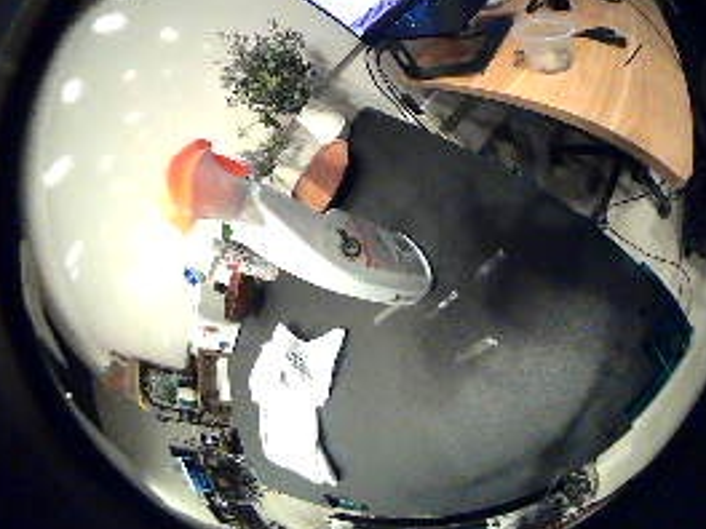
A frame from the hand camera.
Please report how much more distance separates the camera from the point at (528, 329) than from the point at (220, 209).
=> roughly 4.6cm
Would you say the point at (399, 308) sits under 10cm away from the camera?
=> nope
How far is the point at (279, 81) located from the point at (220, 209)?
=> roughly 43.6cm
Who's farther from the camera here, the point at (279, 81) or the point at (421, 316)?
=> the point at (279, 81)
